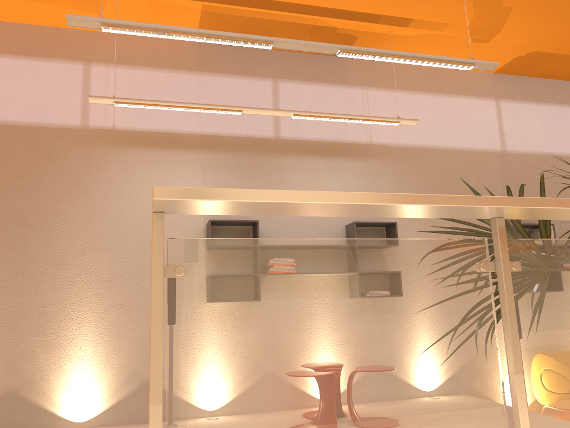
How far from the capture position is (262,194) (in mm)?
1155

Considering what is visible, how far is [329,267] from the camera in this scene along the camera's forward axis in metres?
1.36

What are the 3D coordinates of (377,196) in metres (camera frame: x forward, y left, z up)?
(1.23, -0.23, 0.04)

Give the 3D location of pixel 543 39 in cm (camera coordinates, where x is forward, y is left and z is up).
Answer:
(557, -291, 197)

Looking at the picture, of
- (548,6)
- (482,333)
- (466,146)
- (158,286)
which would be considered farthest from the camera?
(466,146)

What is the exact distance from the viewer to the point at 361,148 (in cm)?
563

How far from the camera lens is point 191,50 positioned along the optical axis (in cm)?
532

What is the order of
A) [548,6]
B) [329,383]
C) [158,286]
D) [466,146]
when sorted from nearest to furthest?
[158,286], [329,383], [548,6], [466,146]

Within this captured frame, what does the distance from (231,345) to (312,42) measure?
278 cm

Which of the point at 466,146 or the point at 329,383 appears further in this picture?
the point at 466,146

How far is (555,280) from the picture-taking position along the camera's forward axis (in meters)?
1.54

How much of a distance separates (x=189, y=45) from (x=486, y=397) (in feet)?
15.9

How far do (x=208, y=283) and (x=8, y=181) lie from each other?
412cm

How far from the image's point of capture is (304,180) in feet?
17.6

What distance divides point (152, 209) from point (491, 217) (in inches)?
38.5

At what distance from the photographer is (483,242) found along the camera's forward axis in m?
1.50

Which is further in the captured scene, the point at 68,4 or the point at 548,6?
the point at 548,6

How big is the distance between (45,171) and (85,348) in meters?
1.69

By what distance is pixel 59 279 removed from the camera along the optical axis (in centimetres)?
455

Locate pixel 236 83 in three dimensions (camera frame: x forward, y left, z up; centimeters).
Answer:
(538, 53, 142)

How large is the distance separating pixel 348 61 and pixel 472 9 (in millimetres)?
1442

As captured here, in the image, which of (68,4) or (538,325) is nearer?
(538,325)

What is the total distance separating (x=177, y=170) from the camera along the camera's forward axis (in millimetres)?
5027
